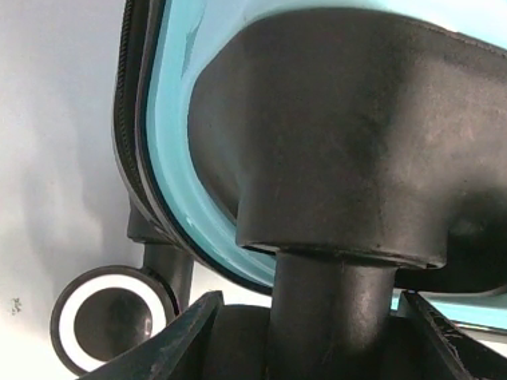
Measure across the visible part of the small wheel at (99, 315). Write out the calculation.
Real size ~ 5.6 cm
Edge pixels: (53, 342), (160, 281)
Apparent size = sqrt((160 - 53)**2 + (342 - 281)**2) = 123 px
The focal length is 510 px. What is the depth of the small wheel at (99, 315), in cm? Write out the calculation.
Distance = focal length * real size / apparent size = 510 * 5.6 / 123 = 23.2 cm
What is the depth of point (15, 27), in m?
0.248
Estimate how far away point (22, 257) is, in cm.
25.7
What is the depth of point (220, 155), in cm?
10.7
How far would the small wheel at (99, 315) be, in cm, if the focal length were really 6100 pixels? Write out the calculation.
Distance = focal length * real size / apparent size = 6100 * 5.6 / 123 = 277.7 cm
